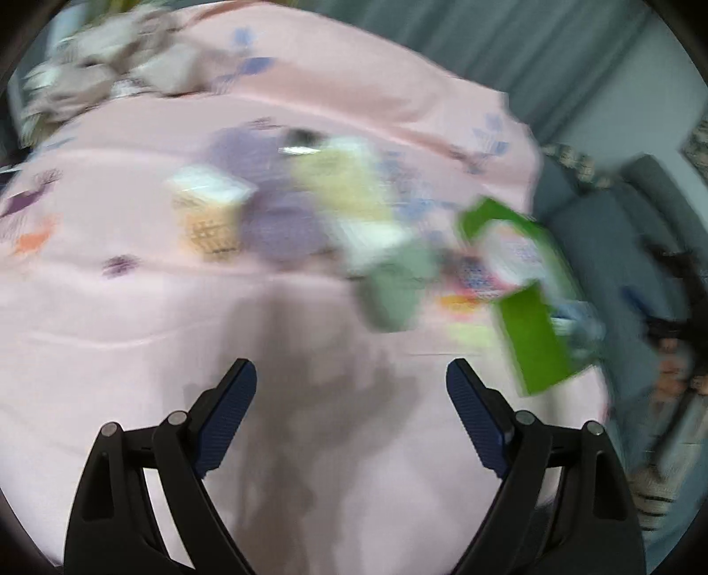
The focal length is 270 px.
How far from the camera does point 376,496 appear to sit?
5.74 inches

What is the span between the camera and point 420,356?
22.8cm

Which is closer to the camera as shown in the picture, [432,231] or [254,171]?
[254,171]

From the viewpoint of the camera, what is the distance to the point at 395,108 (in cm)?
46.3

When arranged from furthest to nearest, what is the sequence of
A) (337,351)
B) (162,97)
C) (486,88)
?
1. (486,88)
2. (162,97)
3. (337,351)

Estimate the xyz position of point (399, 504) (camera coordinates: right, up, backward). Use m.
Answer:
(0.032, -0.153, -0.147)

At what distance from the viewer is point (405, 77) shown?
0.421 meters

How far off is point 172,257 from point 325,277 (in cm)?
13.0

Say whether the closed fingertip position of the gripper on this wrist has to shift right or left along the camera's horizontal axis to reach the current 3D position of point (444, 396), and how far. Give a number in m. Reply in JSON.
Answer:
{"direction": "right", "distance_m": 0.078}

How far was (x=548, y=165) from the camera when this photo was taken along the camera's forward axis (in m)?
0.652

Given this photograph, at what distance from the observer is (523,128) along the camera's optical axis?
1.919ft

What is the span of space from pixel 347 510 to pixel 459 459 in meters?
0.106

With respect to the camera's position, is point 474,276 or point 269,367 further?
point 474,276

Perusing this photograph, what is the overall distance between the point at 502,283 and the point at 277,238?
0.603 feet

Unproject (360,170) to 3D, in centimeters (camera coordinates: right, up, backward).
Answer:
(0.4, 8.5, -17.9)

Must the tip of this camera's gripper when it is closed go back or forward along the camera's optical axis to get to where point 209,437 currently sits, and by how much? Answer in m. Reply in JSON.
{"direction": "back", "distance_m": 0.065}

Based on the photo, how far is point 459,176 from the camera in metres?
0.524

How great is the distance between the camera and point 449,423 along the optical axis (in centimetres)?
20.1

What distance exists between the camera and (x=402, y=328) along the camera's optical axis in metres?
0.197

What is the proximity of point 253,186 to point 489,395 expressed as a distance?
0.541 ft

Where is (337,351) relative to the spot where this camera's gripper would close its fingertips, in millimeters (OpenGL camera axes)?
(-12, -11, -68)

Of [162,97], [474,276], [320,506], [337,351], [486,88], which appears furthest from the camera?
[486,88]

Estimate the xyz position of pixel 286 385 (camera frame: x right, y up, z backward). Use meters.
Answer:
(-0.045, -0.063, -0.168)

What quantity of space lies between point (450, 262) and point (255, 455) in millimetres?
294

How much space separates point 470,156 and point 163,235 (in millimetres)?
624

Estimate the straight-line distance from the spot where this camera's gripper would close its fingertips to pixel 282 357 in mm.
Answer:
69

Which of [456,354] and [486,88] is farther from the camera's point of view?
[486,88]
